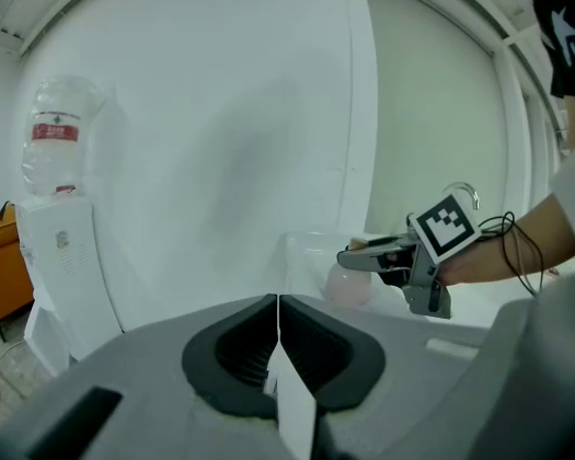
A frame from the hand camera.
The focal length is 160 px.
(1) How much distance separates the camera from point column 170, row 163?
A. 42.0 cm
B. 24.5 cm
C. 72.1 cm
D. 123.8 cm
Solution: A.
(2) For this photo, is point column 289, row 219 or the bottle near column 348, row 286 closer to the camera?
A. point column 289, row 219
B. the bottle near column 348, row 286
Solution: B.
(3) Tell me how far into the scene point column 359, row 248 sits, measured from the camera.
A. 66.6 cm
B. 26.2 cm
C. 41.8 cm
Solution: B.
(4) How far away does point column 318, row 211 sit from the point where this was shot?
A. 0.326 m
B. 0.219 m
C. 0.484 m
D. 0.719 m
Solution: C.
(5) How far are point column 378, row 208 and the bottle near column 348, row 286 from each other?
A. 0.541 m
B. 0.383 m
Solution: A.
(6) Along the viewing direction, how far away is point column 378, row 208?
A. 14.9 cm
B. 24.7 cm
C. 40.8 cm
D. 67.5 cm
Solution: D.
